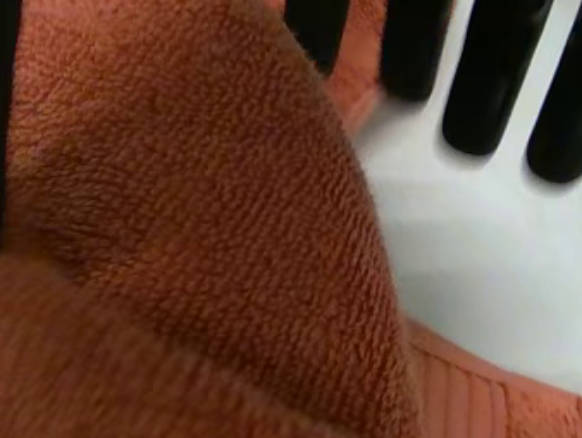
Input: From this vantage point, how far off is the point at (x=500, y=295)? Answer in a sentence.
Output: The point at (x=500, y=295) appears at a camera distance of 216 millimeters.
Input: Can you tell how far the point at (x=393, y=209) is from the camera? Answer in a sentence.
Output: The point at (x=393, y=209) is at a depth of 224 millimeters.
Input: Distance of the point at (x=536, y=344) relative to the point at (x=503, y=400)? Reply in plain English.
Output: Straight-line distance, the point at (x=503, y=400) to the point at (x=536, y=344): 32 millimeters.
Input: If I'm looking through this camera, how far away is the point at (x=422, y=344)? Answer in a sentence.
Output: From the lens, the point at (x=422, y=344) is about 186 millimeters away.
Input: please estimate depth for the point at (x=503, y=400)
Answer in a sentence.
Output: Relative to the camera, the point at (x=503, y=400) sits at a depth of 183 millimeters.
Input: Need the farther of the point at (x=417, y=168) and the point at (x=536, y=344) from the camera. Answer in a sentence.
Output: Of the point at (x=417, y=168) and the point at (x=536, y=344), the one sitting further away is the point at (x=417, y=168).
Input: How far off is the point at (x=517, y=356) from whoever took this picture? Answer in a sentence.
Output: The point at (x=517, y=356) is at a depth of 200 millimeters.
Input: How far would I have to move to get from the point at (x=422, y=344) to the point at (x=417, y=168) in a straight line? Answer in a sentence.
Output: The distance from the point at (x=422, y=344) to the point at (x=417, y=168) is 81 millimeters.
